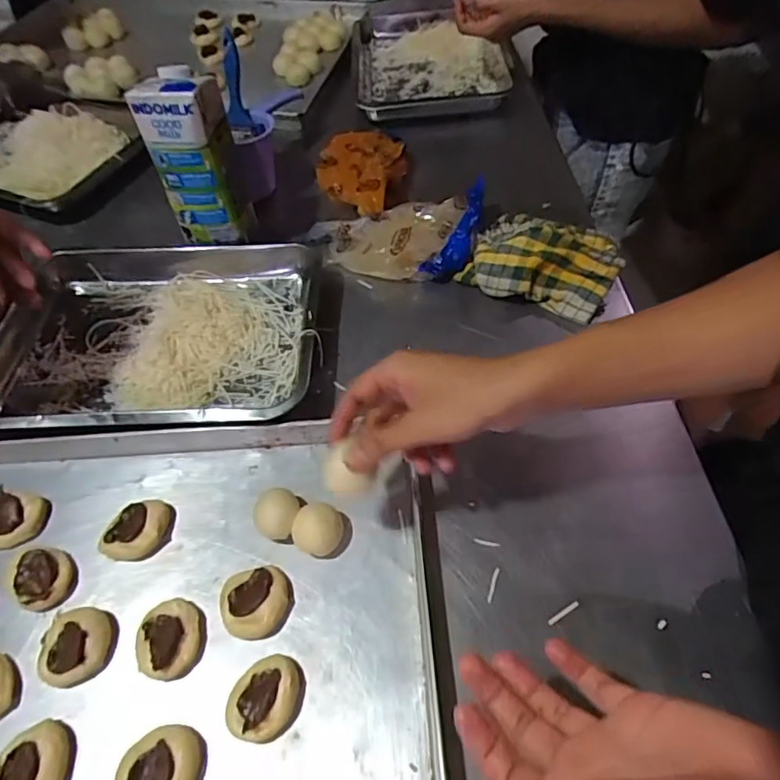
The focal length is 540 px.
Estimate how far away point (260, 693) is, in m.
0.379
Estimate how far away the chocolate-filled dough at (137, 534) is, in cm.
46.5
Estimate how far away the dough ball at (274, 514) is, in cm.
46.4
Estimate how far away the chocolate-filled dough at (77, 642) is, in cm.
41.2
